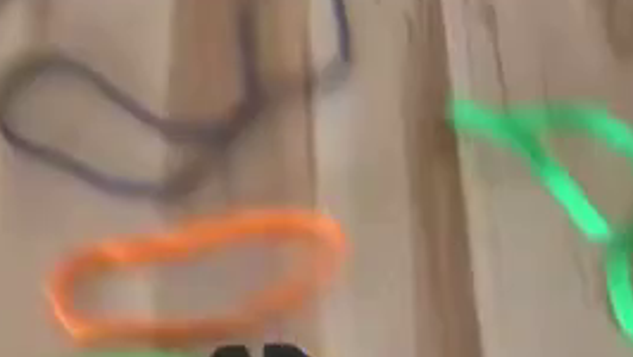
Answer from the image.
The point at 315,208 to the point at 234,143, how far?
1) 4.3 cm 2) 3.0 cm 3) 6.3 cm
2)
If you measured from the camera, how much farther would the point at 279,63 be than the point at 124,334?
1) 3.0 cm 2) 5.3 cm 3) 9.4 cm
2)
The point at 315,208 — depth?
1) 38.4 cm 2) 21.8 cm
2)
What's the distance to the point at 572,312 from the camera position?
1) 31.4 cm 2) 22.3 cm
2)
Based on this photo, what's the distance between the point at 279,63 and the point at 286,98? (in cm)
1.3 cm.
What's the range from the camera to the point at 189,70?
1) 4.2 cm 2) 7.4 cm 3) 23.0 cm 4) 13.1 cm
3)
